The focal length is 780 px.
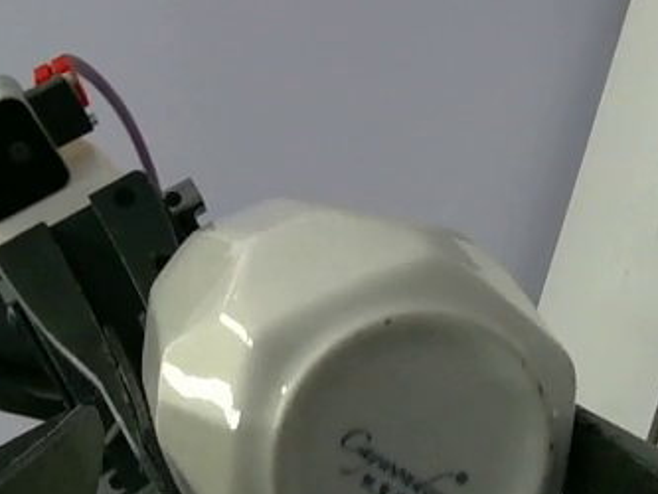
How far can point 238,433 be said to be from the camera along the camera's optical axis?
4.27 inches

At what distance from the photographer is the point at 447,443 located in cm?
11.2

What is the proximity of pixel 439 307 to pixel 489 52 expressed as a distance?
82.3cm

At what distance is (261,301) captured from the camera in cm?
11.5

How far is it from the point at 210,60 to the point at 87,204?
1.997 feet

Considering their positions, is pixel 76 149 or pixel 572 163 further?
pixel 572 163

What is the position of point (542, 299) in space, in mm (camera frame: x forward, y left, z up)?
(864, -238, -59)

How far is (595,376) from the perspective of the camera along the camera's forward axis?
0.690m

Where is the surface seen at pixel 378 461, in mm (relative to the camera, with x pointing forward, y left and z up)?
(111, -7, -31)

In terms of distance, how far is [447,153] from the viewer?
0.887m

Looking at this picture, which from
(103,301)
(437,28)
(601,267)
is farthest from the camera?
(437,28)

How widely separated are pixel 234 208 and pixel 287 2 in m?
0.229

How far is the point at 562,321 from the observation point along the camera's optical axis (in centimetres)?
79.2

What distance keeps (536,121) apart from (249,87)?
1.064ft

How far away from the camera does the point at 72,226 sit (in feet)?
0.879

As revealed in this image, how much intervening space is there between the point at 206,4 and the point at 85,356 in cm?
66.9

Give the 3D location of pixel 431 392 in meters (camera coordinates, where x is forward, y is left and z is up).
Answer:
(0.111, -0.015, -0.021)

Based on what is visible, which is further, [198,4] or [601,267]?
[198,4]

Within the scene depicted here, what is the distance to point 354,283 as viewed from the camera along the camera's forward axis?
4.33 inches

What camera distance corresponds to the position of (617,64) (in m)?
0.851

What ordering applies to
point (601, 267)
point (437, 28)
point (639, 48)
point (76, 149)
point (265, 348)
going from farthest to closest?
point (437, 28) > point (639, 48) > point (601, 267) > point (76, 149) > point (265, 348)

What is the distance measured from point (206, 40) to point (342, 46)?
0.148 metres

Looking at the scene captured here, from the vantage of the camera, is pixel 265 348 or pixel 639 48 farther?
pixel 639 48
